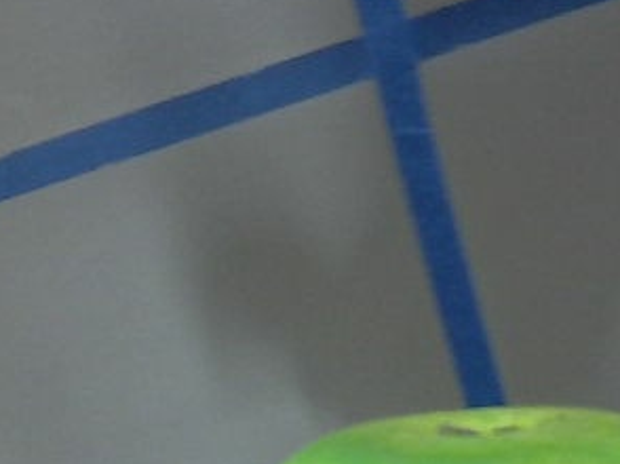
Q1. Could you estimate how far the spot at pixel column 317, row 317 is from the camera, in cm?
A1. 23.5cm

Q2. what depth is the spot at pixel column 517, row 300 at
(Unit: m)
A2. 0.231m

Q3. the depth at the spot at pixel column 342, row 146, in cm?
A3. 23.1cm

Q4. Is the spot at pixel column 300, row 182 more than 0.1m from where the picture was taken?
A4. yep

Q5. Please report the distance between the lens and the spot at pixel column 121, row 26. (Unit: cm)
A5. 23.2cm

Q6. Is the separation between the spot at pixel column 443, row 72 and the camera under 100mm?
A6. nope

